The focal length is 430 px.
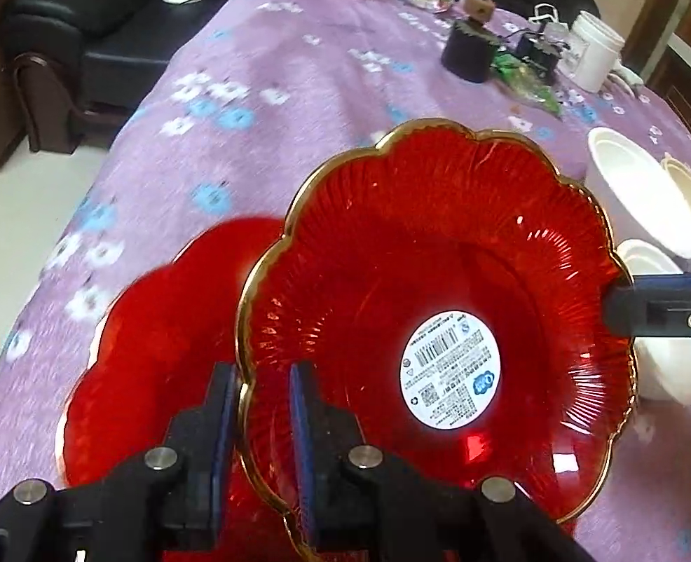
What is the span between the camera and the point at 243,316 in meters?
0.11

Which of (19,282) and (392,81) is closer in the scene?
(392,81)

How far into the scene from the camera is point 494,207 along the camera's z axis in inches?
6.38

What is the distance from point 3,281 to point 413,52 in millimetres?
1108

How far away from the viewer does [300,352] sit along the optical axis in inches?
5.20

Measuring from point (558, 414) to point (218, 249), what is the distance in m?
0.16

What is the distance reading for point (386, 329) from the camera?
5.99 inches

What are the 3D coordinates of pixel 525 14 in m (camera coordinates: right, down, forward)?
(0.728, -0.965, 1.292)

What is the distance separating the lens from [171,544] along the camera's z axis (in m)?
0.06

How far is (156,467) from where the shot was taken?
0.07 meters

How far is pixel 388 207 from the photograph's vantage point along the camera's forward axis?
148 millimetres

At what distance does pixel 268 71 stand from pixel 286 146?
9.2 centimetres

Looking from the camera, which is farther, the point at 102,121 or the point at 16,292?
the point at 102,121

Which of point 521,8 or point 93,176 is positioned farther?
point 521,8

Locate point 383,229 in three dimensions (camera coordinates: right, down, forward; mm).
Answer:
(13, -18, 149)

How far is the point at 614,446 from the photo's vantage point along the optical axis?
0.474ft

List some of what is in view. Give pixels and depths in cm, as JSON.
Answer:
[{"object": "black sofa", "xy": [143, 0], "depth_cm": 103.9}, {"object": "white tub", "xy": [595, 59], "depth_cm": 50.0}, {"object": "purple flowered tablecloth", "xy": [311, 84], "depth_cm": 31.4}, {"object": "red scalloped plate", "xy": [437, 322], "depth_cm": 15.9}, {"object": "white barcode sticker", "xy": [449, 380], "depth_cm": 15.7}, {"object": "dark jar", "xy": [469, 49], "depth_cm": 39.8}]

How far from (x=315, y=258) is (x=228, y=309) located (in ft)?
0.16
